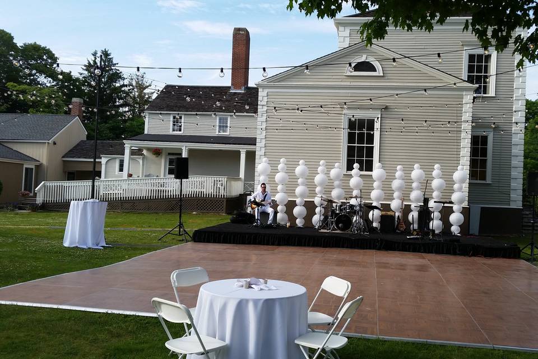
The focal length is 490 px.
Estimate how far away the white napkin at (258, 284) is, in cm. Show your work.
Edges: (234, 283), (277, 288)
Actual size ≈ 35.5 cm
Size in the image = √((277 − 234)² + (288 − 283)²) = 43 px
Distance = focal length × actual size ÷ size in the image = 490 × 35.5 ÷ 43 = 404.5 cm
